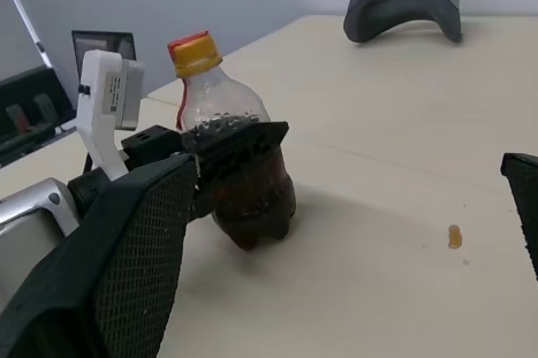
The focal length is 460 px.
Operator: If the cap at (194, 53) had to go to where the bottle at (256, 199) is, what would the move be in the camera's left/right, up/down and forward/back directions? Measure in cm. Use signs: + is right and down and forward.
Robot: 3.4, 9.5, 3.5
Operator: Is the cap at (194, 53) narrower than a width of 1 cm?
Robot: no
